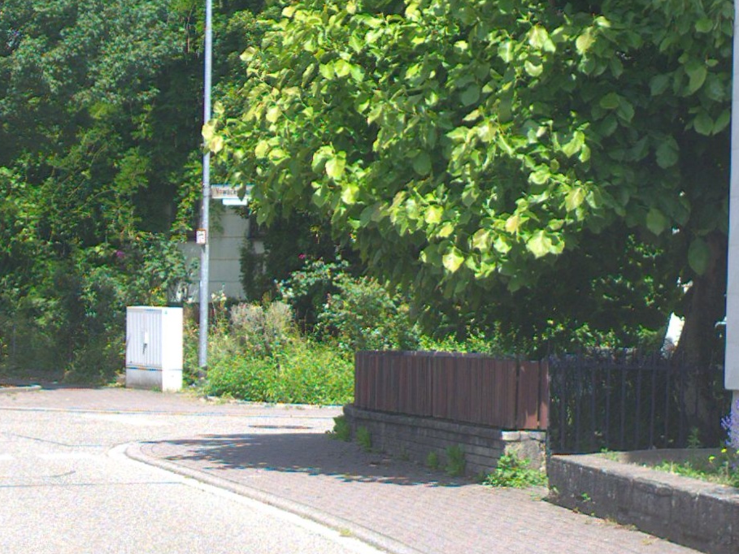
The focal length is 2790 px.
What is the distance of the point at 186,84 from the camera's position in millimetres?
43806

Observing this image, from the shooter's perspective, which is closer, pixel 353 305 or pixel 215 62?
pixel 353 305

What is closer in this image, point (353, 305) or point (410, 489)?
point (410, 489)

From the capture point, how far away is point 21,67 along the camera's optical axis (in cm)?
3602

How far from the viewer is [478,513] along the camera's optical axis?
61.6ft

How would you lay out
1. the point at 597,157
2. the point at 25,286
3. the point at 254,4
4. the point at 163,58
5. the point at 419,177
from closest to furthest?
the point at 597,157 < the point at 419,177 < the point at 163,58 < the point at 254,4 < the point at 25,286

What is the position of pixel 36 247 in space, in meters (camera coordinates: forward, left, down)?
(45.08, 5.39, -0.47)

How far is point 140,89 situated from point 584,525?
20461 mm

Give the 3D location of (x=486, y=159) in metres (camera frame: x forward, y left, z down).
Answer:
(19.77, -0.83, -0.83)

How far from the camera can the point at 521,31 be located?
20199 millimetres

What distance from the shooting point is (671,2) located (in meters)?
20.6

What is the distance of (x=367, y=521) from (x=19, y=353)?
2772 centimetres

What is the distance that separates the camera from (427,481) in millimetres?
21746

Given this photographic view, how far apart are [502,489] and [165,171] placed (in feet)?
77.4

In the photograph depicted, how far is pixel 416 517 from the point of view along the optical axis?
1870cm

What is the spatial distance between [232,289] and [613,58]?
19104 millimetres

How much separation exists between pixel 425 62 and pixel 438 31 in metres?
0.46

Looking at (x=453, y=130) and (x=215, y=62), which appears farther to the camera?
(x=215, y=62)

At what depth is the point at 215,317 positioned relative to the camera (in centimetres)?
3890

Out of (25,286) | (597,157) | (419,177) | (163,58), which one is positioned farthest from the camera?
(25,286)

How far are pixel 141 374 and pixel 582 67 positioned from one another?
70.8ft

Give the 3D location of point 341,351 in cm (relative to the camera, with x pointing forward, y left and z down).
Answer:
(3724, 38, 99)

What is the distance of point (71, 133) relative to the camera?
38.6 meters
